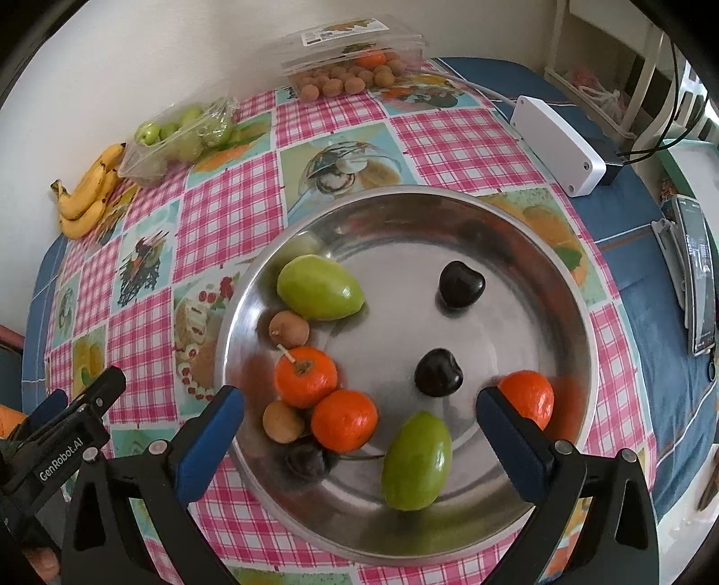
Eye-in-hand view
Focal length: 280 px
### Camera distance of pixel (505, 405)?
Its depth is about 85 mm.

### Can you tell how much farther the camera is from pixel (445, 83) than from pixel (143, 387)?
Roughly 75 mm farther from the camera.

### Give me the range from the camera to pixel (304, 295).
Approximately 163 mm.

